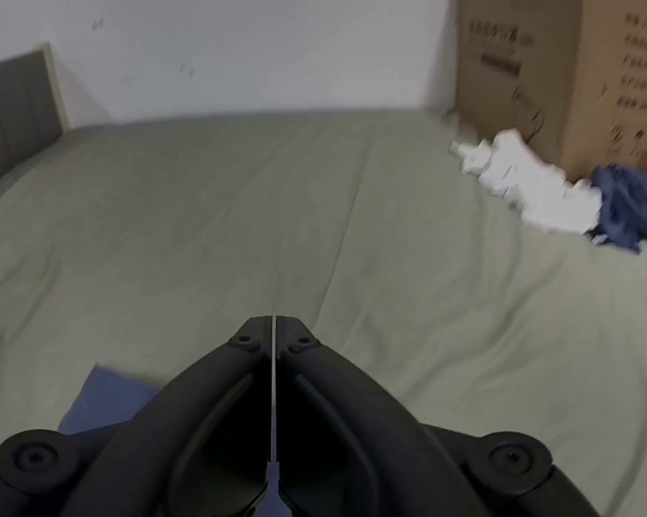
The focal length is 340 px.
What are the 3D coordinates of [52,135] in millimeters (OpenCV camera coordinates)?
(-1029, -420, 950)

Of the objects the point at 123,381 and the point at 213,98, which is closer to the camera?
the point at 123,381

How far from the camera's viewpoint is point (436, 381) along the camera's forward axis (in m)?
0.32

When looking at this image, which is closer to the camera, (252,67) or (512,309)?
(512,309)

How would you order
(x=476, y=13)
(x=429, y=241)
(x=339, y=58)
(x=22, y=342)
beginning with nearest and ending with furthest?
(x=22, y=342) → (x=429, y=241) → (x=476, y=13) → (x=339, y=58)

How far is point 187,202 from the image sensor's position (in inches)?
22.78

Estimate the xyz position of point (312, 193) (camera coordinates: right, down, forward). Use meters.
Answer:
(-0.018, -0.114, 0.599)

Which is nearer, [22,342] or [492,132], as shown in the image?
[22,342]

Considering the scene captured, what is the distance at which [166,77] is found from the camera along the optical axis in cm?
97.1

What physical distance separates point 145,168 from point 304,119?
489mm

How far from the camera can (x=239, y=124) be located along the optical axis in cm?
93.4

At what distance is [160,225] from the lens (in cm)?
52.0

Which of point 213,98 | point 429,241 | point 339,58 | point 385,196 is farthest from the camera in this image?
point 213,98

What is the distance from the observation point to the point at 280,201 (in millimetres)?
580

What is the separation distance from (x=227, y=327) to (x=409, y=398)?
0.678 feet

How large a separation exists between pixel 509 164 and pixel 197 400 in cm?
70.8

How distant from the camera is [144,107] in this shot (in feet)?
3.40

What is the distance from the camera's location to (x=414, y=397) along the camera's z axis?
310mm

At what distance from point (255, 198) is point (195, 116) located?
0.66 metres

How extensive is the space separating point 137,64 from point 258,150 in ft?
2.19

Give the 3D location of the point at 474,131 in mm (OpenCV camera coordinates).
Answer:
(443, -337, 874)

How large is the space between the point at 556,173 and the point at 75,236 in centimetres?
88.6

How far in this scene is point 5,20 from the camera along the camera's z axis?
708 mm
